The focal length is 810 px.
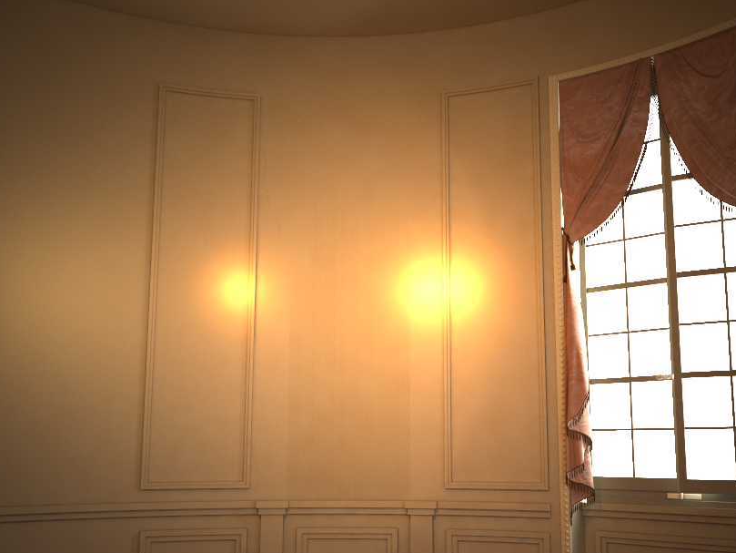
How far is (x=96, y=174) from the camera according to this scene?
18.4 ft

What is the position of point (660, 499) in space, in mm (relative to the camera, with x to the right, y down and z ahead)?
(1805, 1376, 4834)

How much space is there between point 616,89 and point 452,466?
8.94ft

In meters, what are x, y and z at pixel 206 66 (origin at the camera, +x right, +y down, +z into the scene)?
(-1.16, -1.51, 6.01)

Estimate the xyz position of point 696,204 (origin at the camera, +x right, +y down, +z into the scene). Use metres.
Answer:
(2.04, -0.45, 4.95)

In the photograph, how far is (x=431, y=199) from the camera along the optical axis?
577 cm

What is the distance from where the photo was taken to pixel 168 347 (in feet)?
18.2

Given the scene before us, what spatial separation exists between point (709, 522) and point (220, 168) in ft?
13.1

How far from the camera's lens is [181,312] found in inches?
221

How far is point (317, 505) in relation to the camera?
539 centimetres

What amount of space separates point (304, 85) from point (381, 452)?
2730 millimetres

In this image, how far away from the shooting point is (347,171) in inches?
233

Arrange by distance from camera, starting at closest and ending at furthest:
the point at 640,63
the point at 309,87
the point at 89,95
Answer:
the point at 640,63 < the point at 89,95 < the point at 309,87

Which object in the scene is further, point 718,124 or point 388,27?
point 388,27

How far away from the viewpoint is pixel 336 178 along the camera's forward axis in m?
5.92

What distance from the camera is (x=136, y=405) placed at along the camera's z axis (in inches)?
212

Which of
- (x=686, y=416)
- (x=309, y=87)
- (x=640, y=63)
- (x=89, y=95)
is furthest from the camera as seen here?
(x=309, y=87)

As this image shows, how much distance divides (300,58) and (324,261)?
1541 millimetres

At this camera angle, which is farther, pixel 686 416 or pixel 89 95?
pixel 89 95

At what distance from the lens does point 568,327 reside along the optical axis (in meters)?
5.08

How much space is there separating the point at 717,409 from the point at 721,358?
0.30m

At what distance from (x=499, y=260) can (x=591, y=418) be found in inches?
48.5

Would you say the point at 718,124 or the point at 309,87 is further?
the point at 309,87
